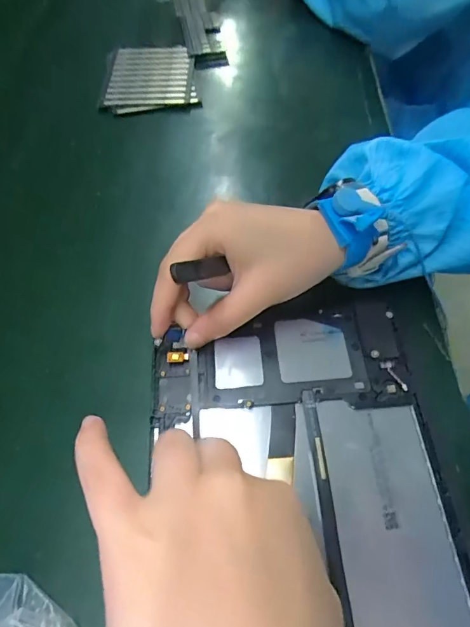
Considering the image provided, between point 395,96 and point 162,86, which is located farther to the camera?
point 395,96

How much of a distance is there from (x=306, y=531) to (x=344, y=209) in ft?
0.534

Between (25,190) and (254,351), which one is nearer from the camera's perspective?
(254,351)

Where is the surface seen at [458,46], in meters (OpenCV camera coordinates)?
(0.267, -0.319, 0.509)

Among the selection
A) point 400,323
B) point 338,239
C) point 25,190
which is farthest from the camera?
point 25,190

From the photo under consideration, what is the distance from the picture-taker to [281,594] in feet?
0.394

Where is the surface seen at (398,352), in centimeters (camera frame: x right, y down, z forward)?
(9.6, 2.3, 25.0)

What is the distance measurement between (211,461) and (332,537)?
0.299ft

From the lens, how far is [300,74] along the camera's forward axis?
1.476ft

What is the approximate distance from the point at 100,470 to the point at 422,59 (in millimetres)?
592

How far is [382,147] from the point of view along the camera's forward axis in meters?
0.275

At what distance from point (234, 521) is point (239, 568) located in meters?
0.013

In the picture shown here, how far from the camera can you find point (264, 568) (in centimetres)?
12.3

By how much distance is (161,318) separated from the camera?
0.237m

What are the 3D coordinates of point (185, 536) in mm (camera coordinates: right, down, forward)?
(-15, 66, 126)

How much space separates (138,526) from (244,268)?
13.9cm

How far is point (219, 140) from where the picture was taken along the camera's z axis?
0.408 m

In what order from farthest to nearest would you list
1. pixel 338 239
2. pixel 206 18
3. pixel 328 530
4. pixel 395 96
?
pixel 395 96, pixel 206 18, pixel 338 239, pixel 328 530

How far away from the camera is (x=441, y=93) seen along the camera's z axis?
0.594 m

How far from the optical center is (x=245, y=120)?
16.79 inches

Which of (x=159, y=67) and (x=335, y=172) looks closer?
(x=335, y=172)

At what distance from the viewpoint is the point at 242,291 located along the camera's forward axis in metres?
0.234

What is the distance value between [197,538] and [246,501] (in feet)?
0.064
